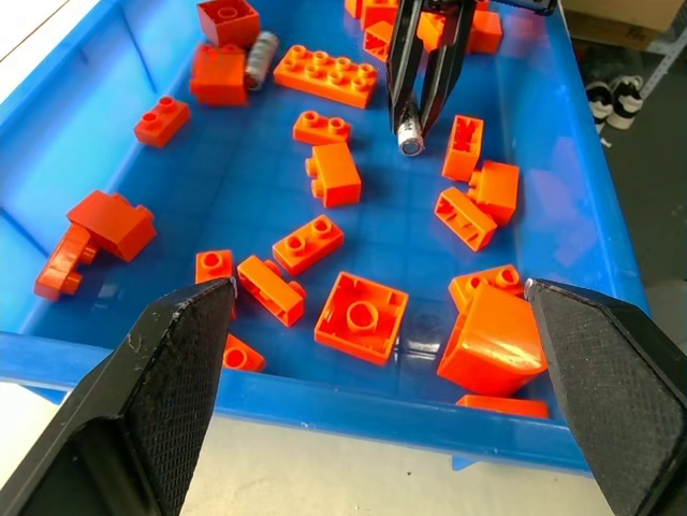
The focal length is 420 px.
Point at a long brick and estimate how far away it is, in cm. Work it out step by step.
Location: (327, 77)
Opposite edges: (280, 62), (373, 88)
Span in the image = √((373 − 280)² + (88 − 62)²) = 97 px
True span ≈ 6.0 cm
Depth = focal length × true span ÷ span in the image = 420 × 6.0 ÷ 97 = 26.0 cm
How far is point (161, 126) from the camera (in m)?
0.23
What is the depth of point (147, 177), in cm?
21.8
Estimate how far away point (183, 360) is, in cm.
7.1
